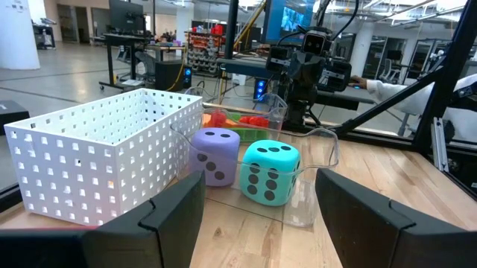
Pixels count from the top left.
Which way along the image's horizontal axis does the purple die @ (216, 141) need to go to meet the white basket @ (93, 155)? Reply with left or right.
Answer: left
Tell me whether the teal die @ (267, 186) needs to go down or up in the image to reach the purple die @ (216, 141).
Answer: up
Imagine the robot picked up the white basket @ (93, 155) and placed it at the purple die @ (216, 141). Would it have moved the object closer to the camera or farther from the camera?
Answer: farther
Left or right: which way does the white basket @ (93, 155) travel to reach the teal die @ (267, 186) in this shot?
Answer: right
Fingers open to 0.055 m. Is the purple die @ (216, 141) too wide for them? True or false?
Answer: true
